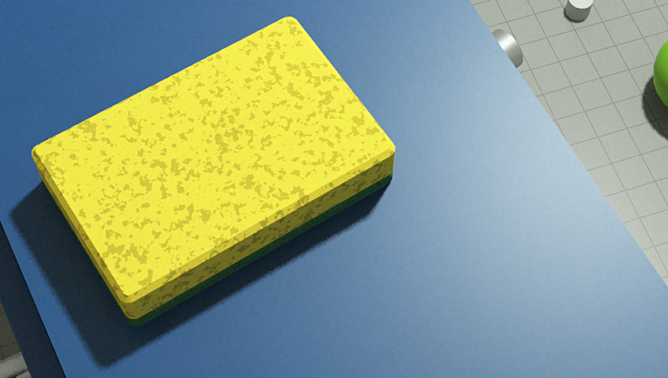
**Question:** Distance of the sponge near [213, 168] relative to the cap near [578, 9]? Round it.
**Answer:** About 58 centimetres, straight-line.

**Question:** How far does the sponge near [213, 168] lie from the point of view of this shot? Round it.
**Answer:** 45 centimetres.

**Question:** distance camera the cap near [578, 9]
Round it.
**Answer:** Close to 96 centimetres.

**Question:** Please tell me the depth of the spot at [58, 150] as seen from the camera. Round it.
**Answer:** I'd say 45 centimetres.

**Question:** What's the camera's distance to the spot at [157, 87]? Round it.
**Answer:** It's roughly 46 centimetres from the lens.

